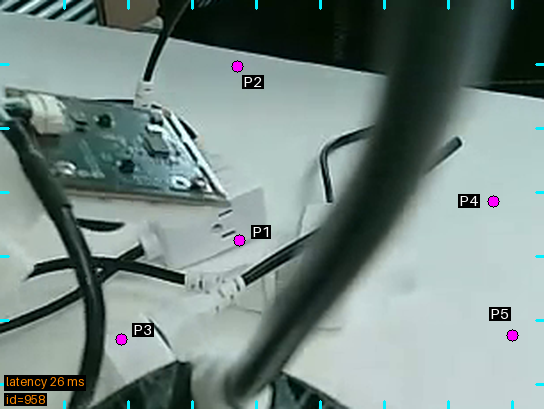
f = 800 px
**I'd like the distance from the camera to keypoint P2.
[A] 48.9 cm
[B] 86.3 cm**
[A] 48.9 cm

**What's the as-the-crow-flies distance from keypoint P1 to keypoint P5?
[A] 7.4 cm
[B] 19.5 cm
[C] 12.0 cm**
[C] 12.0 cm

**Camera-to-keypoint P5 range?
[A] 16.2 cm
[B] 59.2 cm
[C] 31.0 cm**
[C] 31.0 cm

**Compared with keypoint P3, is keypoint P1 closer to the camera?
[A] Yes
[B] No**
[B] No

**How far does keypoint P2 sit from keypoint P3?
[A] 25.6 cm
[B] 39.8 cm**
[A] 25.6 cm

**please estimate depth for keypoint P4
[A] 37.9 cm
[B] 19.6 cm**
[A] 37.9 cm

